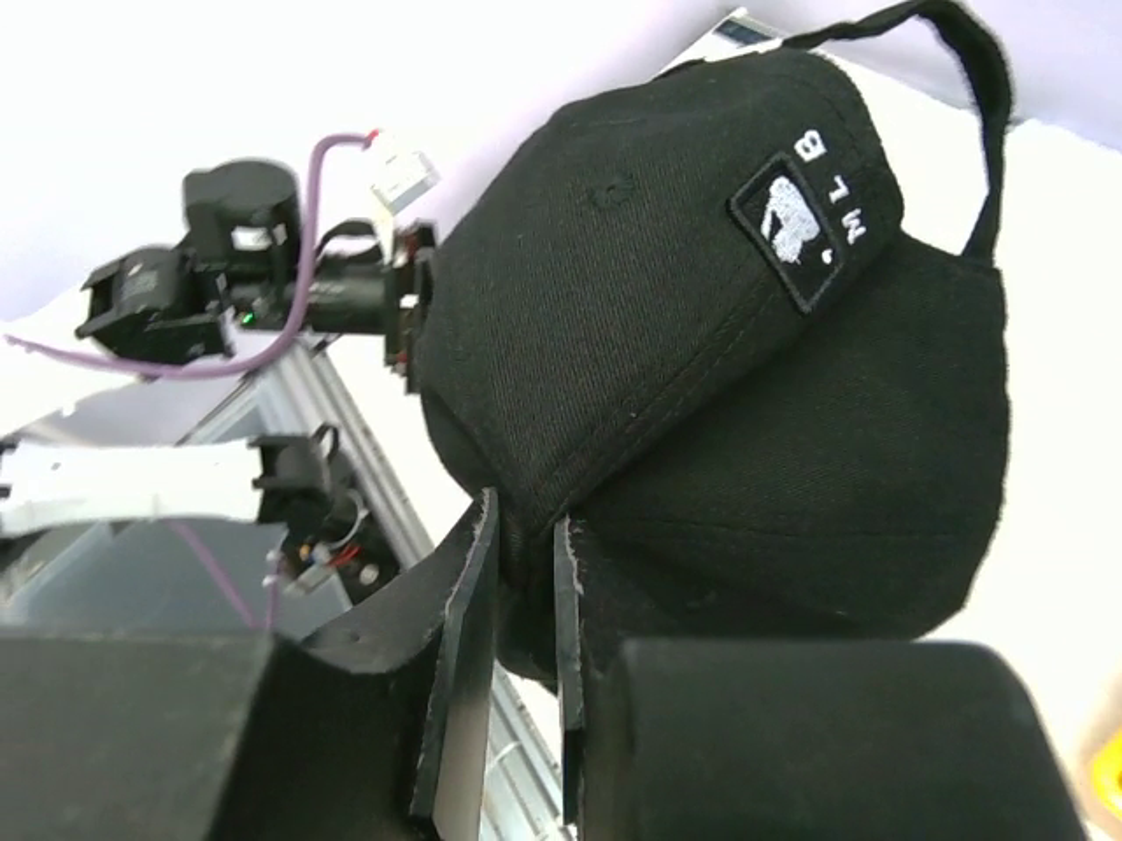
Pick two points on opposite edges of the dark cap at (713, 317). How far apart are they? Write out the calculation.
True size ≈ 13.7 cm
Edges: (428, 316), (1003, 319)
Size in the image = √((1003 - 428)² + (319 - 316)²) = 575 px
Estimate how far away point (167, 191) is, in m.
0.742
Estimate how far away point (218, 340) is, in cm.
47.5
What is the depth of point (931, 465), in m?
0.158
